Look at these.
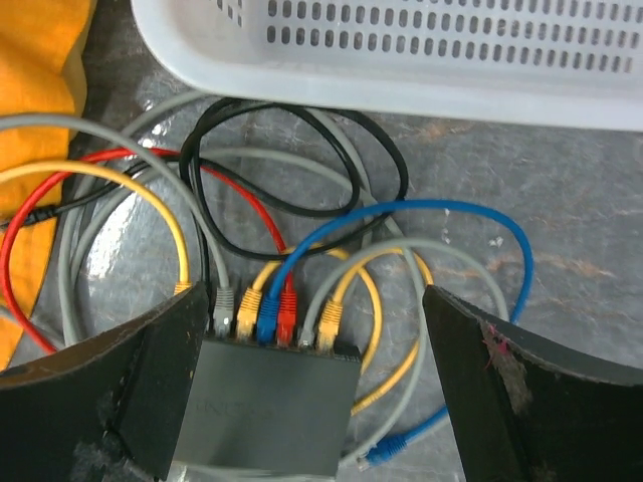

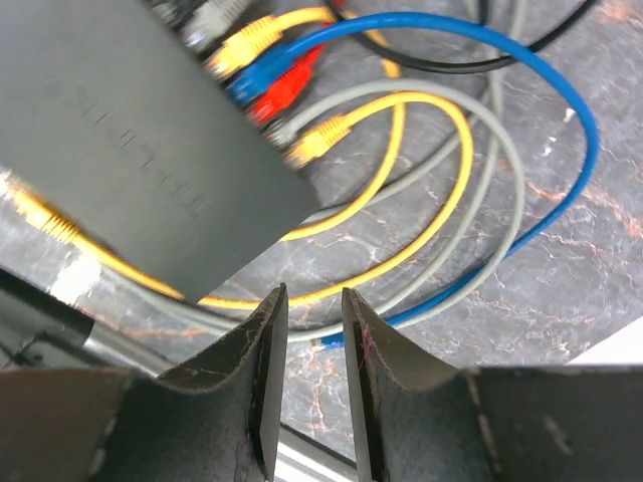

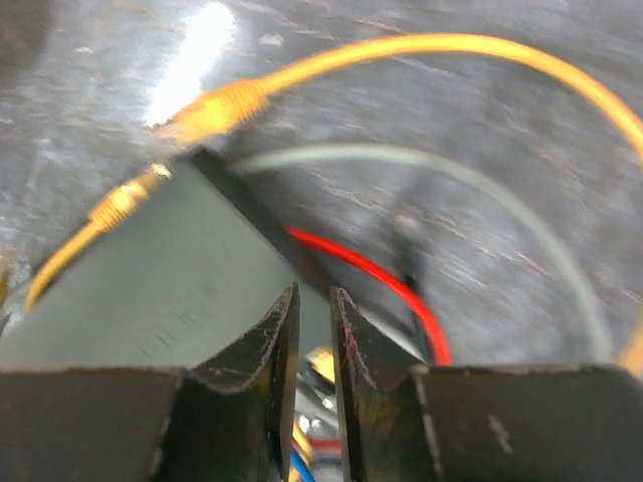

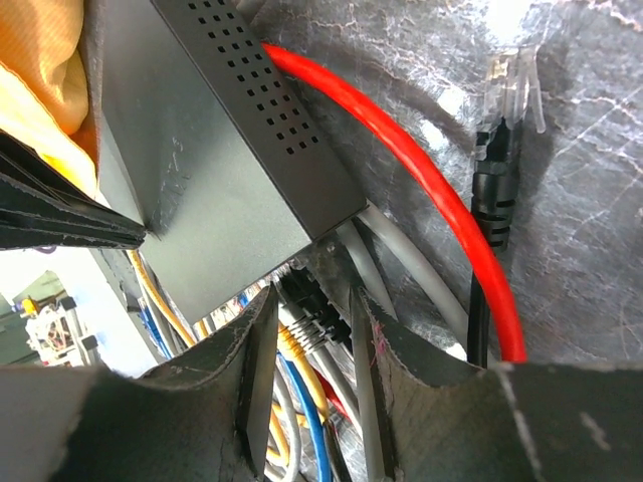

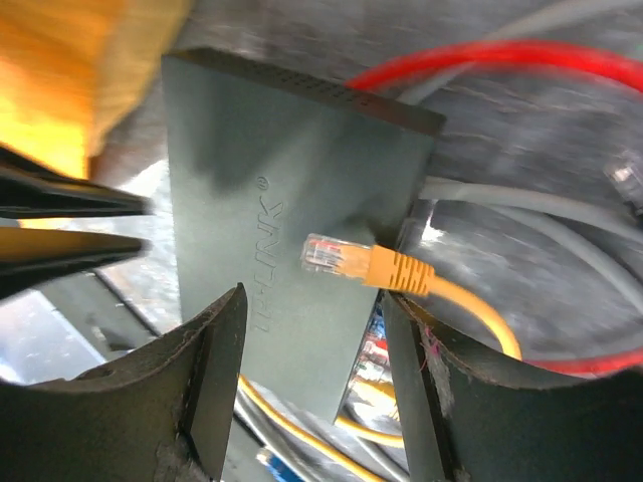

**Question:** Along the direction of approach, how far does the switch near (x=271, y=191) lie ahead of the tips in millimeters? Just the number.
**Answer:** 23

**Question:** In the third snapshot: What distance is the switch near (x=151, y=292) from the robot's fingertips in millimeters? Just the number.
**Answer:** 73

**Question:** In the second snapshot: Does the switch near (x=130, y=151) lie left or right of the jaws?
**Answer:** left

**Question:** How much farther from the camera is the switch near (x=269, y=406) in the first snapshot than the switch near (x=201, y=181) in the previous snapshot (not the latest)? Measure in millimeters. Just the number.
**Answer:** 146

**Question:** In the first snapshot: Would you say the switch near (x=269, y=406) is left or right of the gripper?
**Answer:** left

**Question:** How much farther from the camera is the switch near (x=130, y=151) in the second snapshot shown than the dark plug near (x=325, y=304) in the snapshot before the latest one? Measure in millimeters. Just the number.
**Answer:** 29

